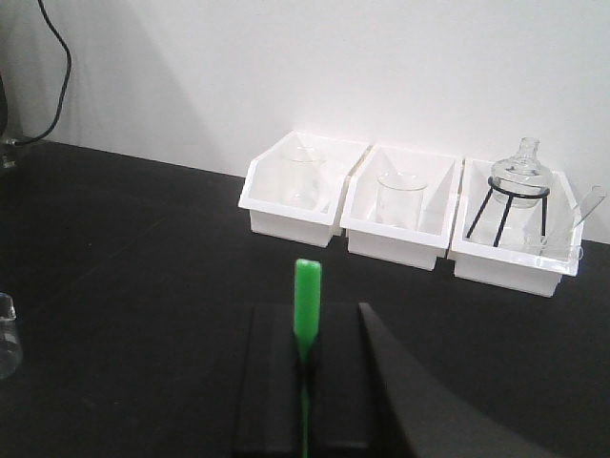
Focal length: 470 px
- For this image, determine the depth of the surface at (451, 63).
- 75.9 centimeters
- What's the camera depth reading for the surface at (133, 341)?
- 52.5 centimeters
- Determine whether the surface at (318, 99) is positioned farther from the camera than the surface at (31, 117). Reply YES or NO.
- NO
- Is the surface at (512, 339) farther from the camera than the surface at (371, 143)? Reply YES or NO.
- NO
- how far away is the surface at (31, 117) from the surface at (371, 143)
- 78.4 centimeters
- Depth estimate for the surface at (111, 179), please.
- 91.9 centimeters
